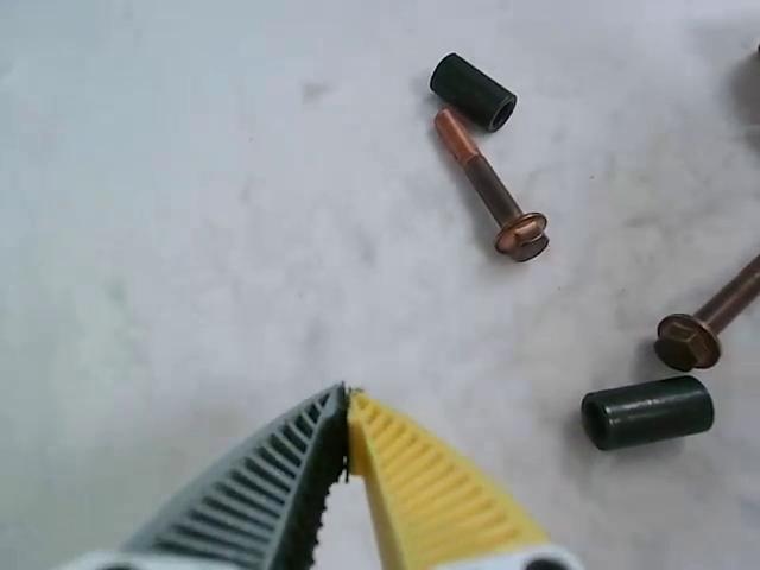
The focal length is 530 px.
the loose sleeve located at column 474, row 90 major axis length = 4.1 centimetres
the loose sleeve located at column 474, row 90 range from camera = 23.9 centimetres
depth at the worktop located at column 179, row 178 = 23.5 centimetres
